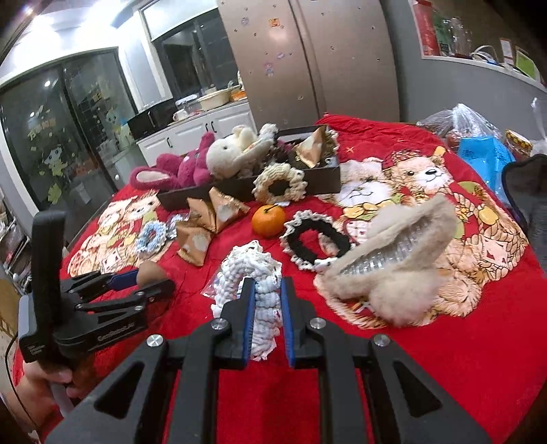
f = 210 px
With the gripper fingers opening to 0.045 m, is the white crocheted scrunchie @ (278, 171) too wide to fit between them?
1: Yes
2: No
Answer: 1
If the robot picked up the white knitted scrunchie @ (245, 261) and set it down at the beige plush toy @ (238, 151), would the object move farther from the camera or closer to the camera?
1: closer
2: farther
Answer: 2
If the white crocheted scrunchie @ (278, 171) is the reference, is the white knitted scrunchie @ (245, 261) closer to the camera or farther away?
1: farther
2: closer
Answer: 2
